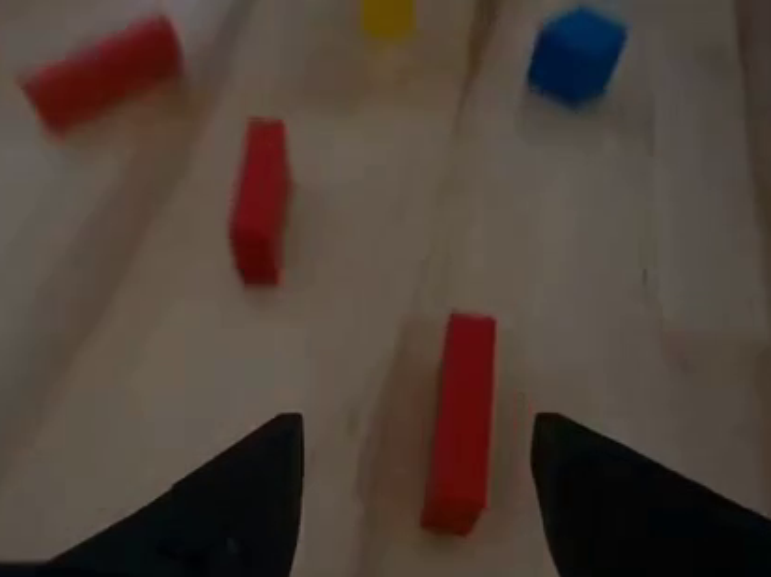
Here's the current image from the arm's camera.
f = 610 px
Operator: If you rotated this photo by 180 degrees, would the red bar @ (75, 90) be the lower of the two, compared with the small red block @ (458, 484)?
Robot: Yes
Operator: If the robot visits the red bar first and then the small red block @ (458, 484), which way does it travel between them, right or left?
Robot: Right
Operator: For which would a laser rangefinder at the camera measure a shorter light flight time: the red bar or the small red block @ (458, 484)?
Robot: The small red block
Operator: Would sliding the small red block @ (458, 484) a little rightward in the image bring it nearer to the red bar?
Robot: No
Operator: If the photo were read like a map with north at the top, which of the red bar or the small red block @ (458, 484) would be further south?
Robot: The small red block
